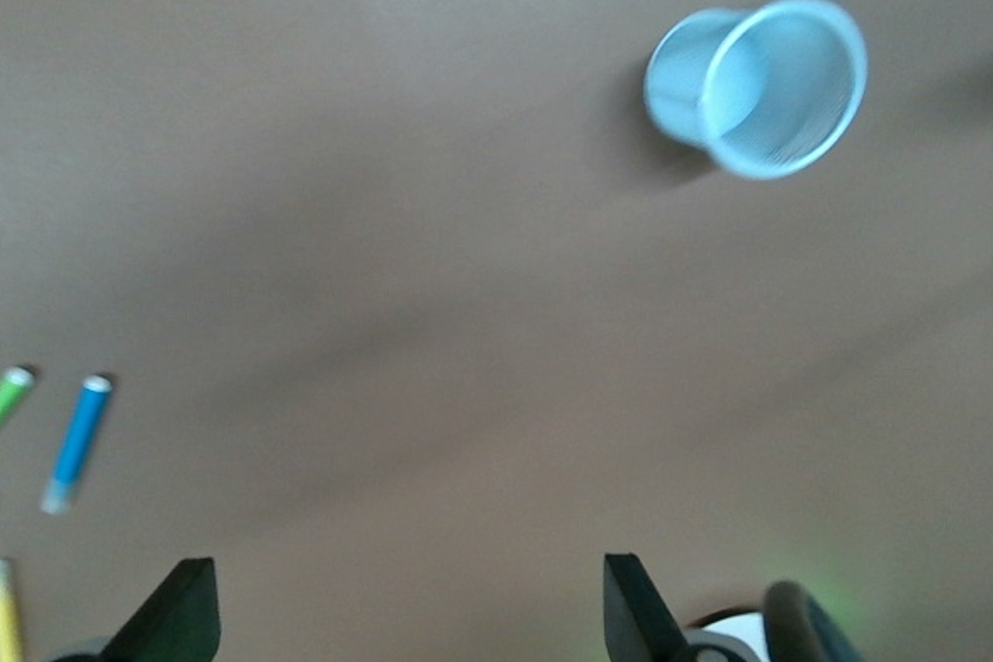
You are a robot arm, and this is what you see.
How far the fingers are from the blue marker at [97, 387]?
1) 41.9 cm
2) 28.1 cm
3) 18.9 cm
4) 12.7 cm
1
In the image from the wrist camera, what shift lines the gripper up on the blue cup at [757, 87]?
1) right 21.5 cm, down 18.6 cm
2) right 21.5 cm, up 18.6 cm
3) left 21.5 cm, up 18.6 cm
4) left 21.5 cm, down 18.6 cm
2
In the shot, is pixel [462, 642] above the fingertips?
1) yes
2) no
2
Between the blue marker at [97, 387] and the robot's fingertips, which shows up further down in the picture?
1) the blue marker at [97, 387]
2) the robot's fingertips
2
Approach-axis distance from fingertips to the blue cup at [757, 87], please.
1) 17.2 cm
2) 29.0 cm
2
